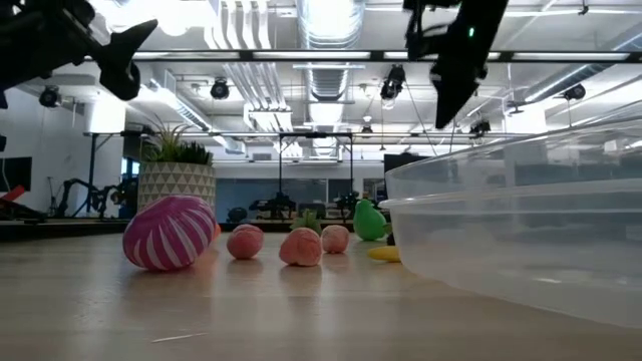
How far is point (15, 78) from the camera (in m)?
0.38
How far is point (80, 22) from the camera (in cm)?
41.3
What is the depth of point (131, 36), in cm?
39.5
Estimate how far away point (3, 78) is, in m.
0.38
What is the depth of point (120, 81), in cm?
41.6
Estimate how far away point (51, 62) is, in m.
0.38
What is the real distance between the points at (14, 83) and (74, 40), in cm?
10.0
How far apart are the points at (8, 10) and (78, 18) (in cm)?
6.9
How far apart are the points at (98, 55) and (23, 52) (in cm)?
7.1
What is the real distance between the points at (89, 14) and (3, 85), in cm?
13.4
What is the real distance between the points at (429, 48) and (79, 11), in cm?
45.4
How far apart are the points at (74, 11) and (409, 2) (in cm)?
42.7
